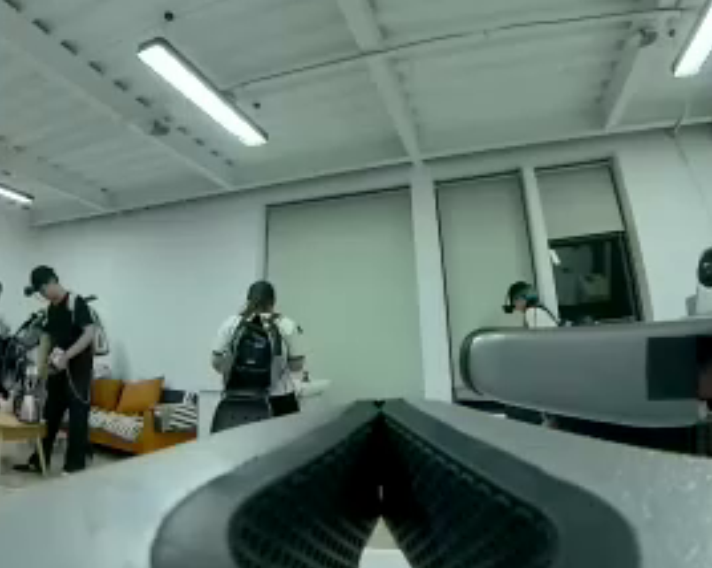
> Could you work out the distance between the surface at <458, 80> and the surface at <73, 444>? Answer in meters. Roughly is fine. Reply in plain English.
Approximately 4.1 meters.
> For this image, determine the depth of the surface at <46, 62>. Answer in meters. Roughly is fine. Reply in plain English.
It's roughly 2.0 meters from the lens.
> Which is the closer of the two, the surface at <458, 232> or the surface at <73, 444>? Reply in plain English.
The surface at <73, 444> sits closer.
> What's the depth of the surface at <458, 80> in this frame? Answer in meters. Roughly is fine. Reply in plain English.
Around 2.7 meters.
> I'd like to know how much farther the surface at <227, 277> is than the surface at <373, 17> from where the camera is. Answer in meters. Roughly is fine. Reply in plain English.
2.2 meters.
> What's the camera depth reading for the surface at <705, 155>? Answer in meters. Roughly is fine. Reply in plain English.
2.9 meters from the camera.
